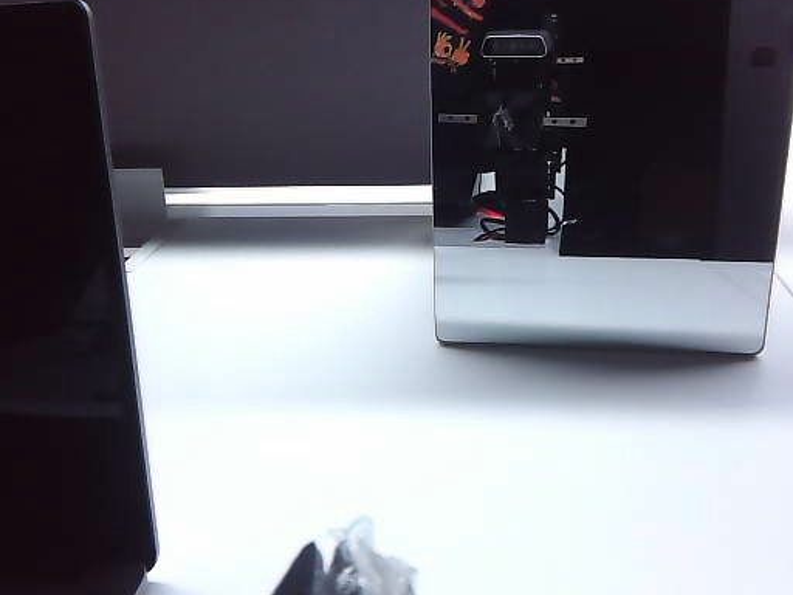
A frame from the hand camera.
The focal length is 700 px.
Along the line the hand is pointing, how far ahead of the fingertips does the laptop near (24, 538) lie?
4.8 inches
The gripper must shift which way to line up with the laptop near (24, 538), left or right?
Left
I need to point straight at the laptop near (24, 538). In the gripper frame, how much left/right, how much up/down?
Left: 5.6 inches, down: 6.2 inches
